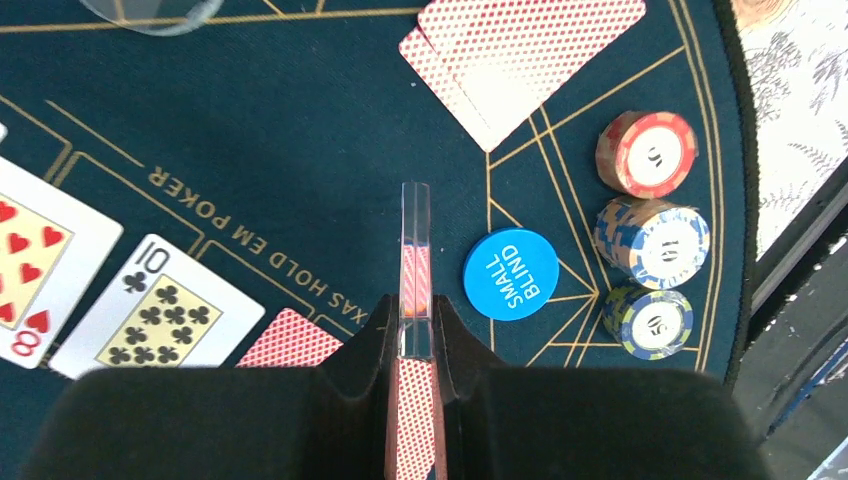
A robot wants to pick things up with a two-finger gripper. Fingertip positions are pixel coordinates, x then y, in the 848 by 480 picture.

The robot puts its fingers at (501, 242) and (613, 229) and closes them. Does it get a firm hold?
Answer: No

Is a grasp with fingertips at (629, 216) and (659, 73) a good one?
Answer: No

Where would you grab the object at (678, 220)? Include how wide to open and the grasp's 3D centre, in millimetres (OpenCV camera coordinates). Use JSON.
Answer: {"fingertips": [[584, 199], [692, 190]], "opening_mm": 58, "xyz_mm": [106, -25, 213]}

